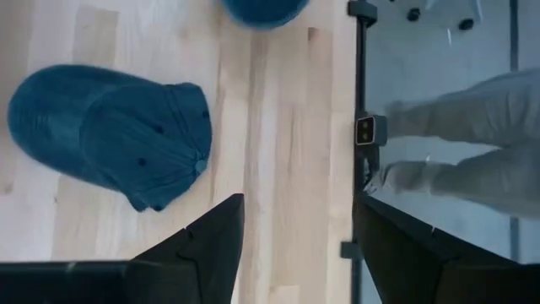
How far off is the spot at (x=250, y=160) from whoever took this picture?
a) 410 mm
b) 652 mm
a
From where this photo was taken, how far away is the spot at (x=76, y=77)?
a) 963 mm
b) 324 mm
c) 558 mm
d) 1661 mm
b
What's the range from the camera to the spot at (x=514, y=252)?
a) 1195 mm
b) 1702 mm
b
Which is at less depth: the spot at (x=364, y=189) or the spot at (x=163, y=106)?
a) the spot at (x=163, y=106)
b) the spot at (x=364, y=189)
a
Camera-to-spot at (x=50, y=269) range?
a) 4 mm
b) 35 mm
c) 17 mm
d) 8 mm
b
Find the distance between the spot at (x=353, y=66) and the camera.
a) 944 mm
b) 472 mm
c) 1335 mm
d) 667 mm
b
